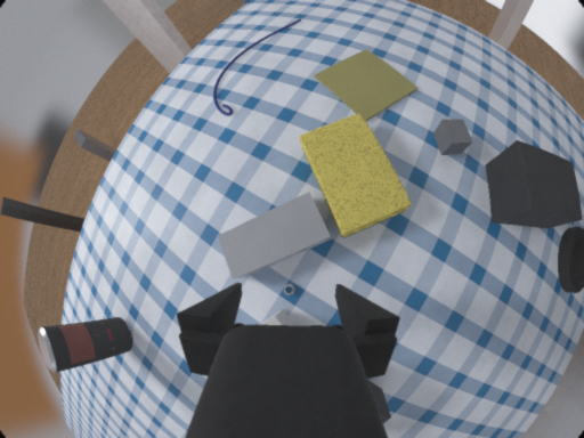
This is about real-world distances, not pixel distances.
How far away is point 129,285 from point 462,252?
397mm

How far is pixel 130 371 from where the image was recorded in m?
0.22

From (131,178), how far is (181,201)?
0.391ft

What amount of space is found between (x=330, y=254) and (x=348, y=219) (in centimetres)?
4.1

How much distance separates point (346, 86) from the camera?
223 mm

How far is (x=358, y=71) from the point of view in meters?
0.23

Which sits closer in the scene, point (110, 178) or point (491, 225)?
point (491, 225)

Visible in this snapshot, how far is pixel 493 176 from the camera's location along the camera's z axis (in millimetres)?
165

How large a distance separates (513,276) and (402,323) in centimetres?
14.6

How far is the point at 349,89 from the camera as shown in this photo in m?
0.22

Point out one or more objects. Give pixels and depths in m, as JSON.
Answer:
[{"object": "sponge", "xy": [354, 175], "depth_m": 0.182}, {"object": "tile", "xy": [366, 83], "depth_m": 0.219}, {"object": "cube", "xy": [452, 136], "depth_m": 0.167}, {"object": "nut", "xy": [292, 286], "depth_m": 0.195}, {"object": "block", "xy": [274, 236], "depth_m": 0.188}, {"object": "box", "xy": [526, 188], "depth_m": 0.114}]

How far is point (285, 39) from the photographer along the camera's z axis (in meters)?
0.26

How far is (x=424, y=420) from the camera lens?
14.2 cm

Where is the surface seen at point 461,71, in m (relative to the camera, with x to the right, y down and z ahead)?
(0.240, -0.210, 0.203)

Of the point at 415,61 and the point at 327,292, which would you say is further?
the point at 415,61

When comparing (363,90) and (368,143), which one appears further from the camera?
(363,90)

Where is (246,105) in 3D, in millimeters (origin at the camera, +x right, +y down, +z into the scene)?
(-56, -140, 249)

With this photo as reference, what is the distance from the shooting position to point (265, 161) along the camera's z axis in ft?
0.75
